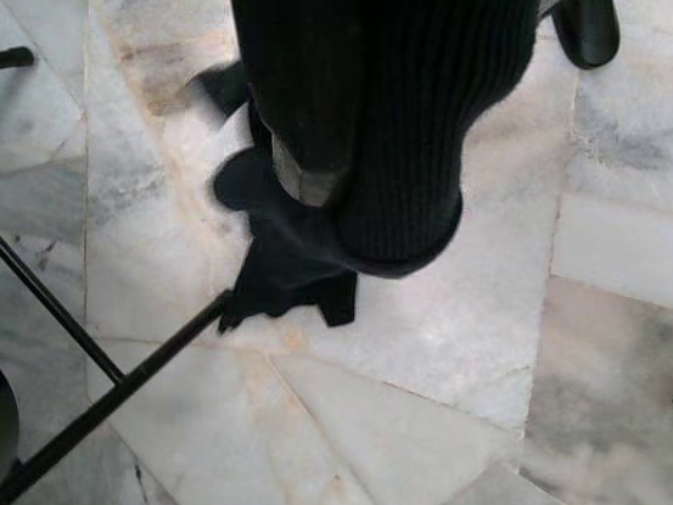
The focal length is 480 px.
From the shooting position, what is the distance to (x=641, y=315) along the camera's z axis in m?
0.63

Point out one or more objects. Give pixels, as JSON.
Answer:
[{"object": "ribbed black knit cloth", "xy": [377, 94]}]

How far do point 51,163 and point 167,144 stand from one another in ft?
0.54

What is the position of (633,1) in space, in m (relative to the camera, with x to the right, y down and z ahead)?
(0.364, -0.307, 0.580)

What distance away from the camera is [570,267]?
0.63 meters

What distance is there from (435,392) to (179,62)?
0.56 meters

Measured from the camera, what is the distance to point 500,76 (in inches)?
2.94

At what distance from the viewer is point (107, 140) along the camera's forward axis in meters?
0.65

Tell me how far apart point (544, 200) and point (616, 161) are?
0.10m

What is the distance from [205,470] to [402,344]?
1.127ft

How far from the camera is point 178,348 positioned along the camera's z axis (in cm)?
57.3

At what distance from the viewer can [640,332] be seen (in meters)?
0.64

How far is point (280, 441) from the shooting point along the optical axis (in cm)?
69.2

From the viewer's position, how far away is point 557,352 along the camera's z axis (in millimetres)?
646

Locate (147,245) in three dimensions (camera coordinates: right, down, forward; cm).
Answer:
(-25.8, -1.0, 66.7)
